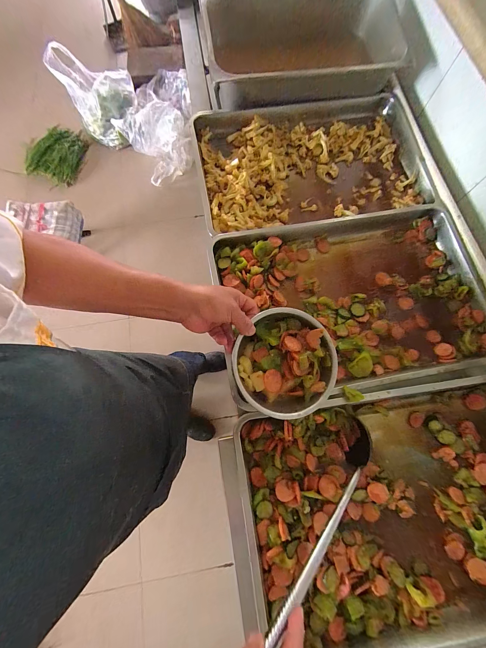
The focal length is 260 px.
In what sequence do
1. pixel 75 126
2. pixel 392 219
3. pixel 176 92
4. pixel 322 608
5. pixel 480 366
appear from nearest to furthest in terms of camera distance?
1. pixel 322 608
2. pixel 480 366
3. pixel 392 219
4. pixel 176 92
5. pixel 75 126

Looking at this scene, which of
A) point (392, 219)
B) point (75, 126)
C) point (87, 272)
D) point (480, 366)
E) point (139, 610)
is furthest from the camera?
point (75, 126)

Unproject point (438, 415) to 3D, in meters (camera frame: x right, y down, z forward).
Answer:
(0.400, 0.187, 0.525)

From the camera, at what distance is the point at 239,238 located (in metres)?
0.609

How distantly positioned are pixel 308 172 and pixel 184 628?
1677 mm

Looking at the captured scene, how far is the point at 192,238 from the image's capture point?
1.754 metres

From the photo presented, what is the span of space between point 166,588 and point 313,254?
1.482m

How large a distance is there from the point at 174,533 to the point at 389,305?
151.3 cm

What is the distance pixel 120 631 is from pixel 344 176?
6.218ft

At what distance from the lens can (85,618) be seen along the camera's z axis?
3.629 ft

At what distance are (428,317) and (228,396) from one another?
3.313ft

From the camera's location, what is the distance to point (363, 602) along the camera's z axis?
0.428 metres

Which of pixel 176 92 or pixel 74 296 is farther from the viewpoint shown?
pixel 176 92

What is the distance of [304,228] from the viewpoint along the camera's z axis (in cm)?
61.7

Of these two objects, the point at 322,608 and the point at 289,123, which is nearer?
the point at 322,608

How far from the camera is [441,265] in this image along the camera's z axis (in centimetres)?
62.7

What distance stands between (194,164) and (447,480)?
2.026 meters

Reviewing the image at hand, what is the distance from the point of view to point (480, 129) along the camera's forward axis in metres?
0.628

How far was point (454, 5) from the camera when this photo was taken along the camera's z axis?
0.541 m

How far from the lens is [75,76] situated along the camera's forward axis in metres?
1.872

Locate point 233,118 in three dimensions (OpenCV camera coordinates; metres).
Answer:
(-0.025, -0.561, 0.696)

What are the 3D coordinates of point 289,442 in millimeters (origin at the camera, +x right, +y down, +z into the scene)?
(91, 229, 496)

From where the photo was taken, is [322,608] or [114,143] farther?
[114,143]
